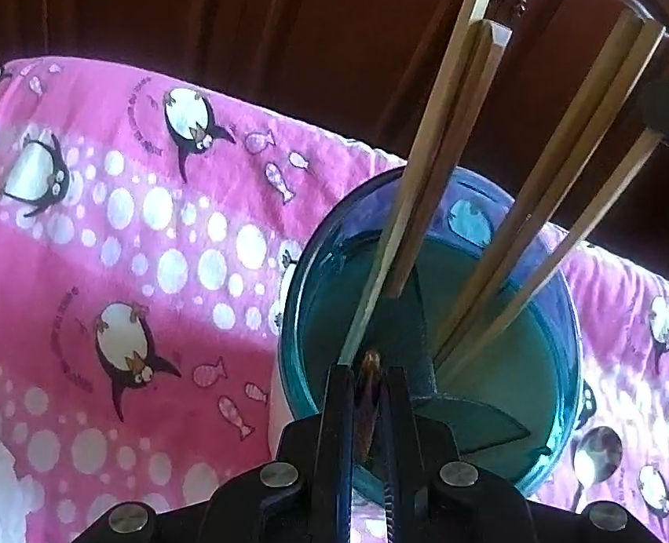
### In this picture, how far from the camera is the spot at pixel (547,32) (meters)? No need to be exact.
0.70

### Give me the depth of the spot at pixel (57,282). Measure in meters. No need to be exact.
0.24

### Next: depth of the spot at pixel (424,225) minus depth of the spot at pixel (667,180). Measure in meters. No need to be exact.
-0.74

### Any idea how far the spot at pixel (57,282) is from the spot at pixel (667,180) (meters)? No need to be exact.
1.16

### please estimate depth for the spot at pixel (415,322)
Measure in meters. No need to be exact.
0.20

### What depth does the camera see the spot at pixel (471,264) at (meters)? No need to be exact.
0.20

